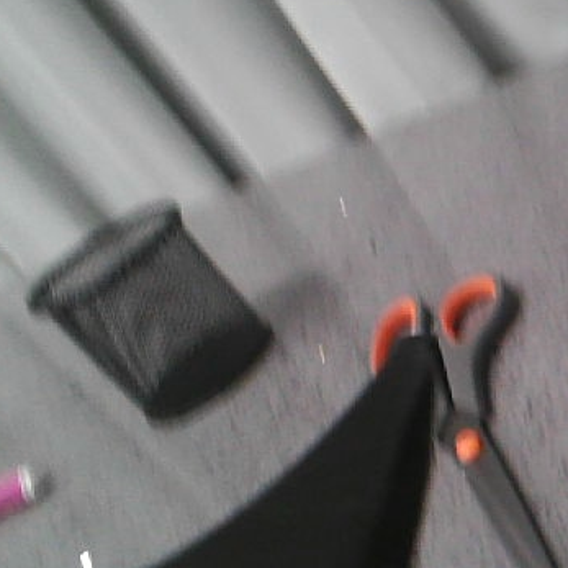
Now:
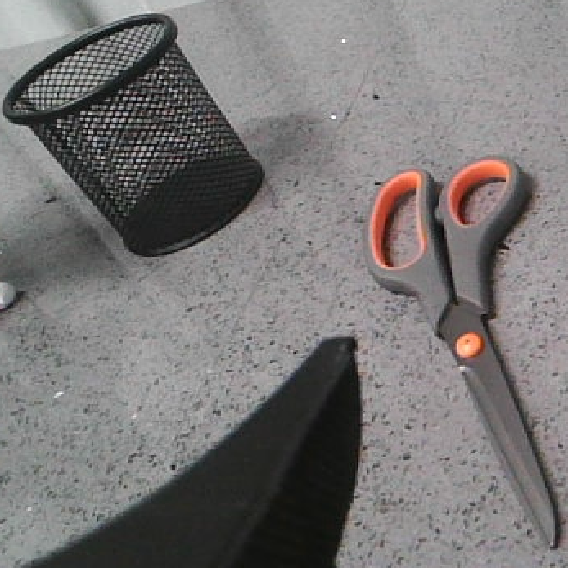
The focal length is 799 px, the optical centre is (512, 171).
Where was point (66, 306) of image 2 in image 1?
[93, 491]
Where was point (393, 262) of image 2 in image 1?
hidden
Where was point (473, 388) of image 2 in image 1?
[477, 489]
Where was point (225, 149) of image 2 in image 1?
[233, 313]
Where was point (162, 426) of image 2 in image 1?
out of view
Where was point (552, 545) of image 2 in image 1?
out of view
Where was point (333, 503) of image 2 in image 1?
on the gripper
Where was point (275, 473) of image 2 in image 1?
on the gripper
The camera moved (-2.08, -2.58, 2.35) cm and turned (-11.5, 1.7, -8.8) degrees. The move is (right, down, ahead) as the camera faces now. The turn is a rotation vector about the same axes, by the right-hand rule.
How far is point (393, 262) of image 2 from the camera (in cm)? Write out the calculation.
Match in image 1: hidden, so can't triangulate
Estimated depth ~ 35.6 cm
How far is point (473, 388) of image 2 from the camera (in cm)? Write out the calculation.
Match in image 1: (477, 489)
Lens distortion: small
Corrected for the turn = (477, 489) rotated by (11.5, -1.7, 8.8) degrees = (422, 306)
Parallax in y = 306 - 388 = -82 px
Pixels from centre = 306 - 171 = 135 px
Depth = (focal length * move down - pixels from centre * move ahead) / parallax = (799 * (-2.58) - 135 * 2.35) / (-82) = (-2061.42 - 317.25) / (-82) = -2378.67 / (-82) = 29.0 cm
